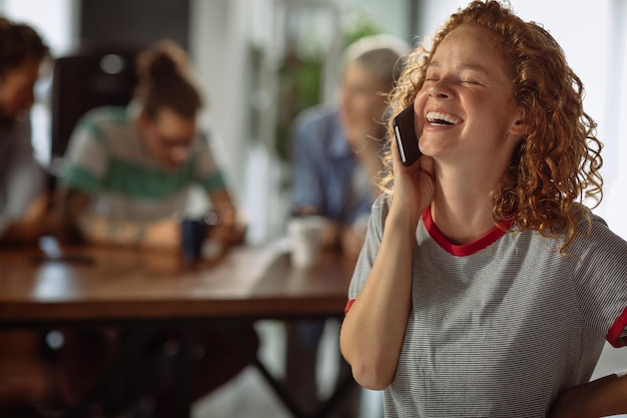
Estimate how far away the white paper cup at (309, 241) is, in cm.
242.4
